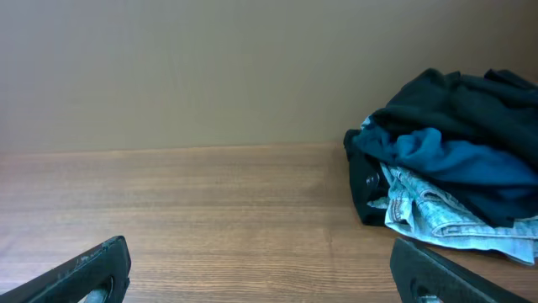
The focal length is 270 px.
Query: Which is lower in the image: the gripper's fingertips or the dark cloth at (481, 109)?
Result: The gripper's fingertips.
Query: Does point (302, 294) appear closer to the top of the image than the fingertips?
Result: No.
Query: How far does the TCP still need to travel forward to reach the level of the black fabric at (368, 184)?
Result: About 27.2 centimeters.
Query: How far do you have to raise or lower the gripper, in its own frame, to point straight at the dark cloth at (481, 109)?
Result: Down: 2.3 centimeters.
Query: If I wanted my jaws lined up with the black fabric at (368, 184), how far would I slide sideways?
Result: Right: 14.8 centimeters.
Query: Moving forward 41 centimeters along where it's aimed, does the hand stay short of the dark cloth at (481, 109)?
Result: No.
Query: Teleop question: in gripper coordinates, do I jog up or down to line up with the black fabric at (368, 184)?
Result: Down.
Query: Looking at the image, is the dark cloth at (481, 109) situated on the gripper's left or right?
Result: Right.
